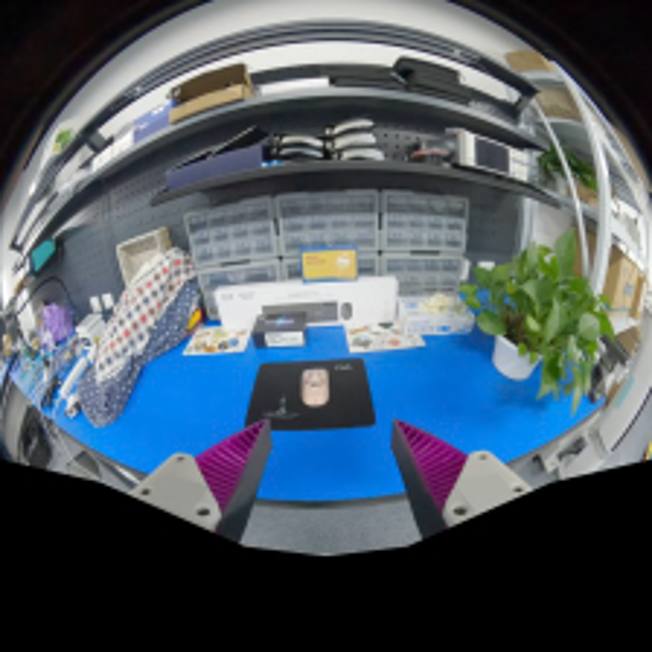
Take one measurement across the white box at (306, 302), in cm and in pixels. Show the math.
Actual span: about 52.5 cm
Endpoints: (219, 306), (394, 299)
Span in pixels = sqrt((394 - 219)^2 + (306 - 299)^2) = 175 px
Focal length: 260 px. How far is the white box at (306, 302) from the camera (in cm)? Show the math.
Distance = focal length * actual span / span in pixels = 260 * 52.5 / 175 = 78.0 cm
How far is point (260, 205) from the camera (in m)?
0.64
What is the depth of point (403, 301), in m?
0.74
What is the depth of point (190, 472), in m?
0.08
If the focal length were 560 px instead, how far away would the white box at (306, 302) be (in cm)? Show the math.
Distance = focal length * actual span / span in pixels = 560 * 52.5 / 175 = 168.0 cm
